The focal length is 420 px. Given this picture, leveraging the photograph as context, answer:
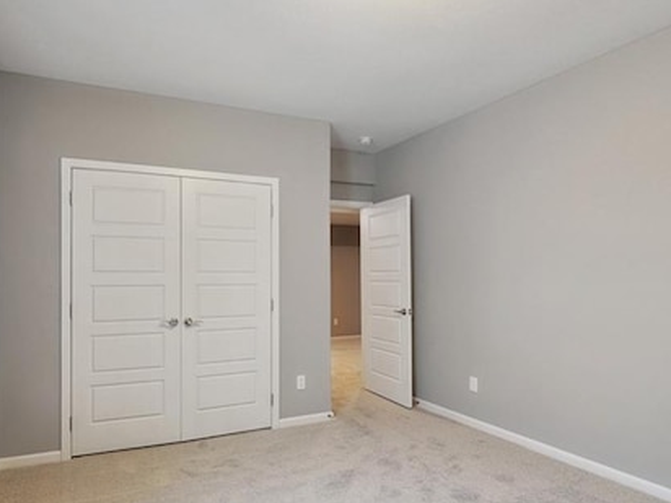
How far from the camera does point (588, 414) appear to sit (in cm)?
286

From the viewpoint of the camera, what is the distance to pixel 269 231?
3456 millimetres

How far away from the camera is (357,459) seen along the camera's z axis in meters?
2.78

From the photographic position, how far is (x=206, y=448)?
2.86 metres

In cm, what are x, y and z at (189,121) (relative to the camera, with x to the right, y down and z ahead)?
(-115, -100, 319)

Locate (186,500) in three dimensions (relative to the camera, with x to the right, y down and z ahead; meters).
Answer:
(-0.83, 1.38, 2.13)

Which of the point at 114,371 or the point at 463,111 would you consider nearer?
the point at 114,371

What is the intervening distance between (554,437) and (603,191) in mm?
1661

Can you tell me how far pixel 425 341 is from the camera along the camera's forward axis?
13.5 ft

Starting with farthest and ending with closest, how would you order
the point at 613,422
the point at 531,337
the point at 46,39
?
the point at 531,337
the point at 613,422
the point at 46,39

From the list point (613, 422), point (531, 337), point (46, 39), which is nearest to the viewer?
point (46, 39)

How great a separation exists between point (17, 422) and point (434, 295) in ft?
11.4

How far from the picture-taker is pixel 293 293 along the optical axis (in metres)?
3.54

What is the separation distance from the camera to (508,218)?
3.44 m

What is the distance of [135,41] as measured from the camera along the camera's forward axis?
240 cm

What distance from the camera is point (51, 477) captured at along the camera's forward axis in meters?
2.29

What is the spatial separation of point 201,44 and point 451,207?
247cm

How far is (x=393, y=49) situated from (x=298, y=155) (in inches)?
48.7

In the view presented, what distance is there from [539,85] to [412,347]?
2.40m

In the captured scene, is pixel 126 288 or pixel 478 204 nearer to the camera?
pixel 126 288

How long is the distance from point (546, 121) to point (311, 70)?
5.51 ft

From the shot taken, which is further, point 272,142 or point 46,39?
point 272,142

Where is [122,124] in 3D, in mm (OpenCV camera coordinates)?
(-1563, -920, 2937)
